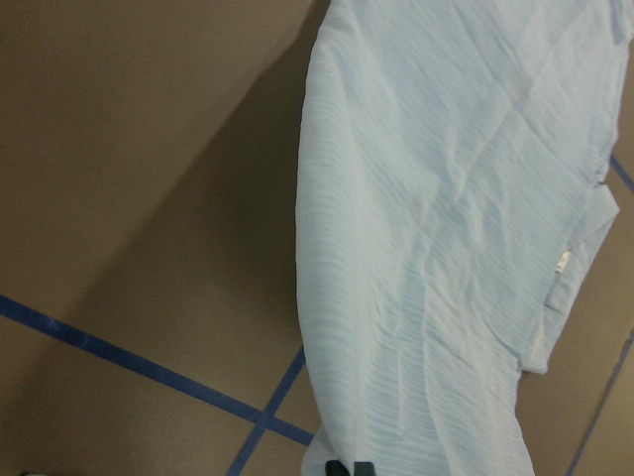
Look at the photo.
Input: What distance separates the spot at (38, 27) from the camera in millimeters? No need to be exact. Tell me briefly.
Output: Maybe 255 mm.
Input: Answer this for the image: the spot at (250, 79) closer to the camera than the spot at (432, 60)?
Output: Yes
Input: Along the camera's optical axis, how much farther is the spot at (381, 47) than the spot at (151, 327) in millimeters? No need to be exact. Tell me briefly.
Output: By about 49 mm.
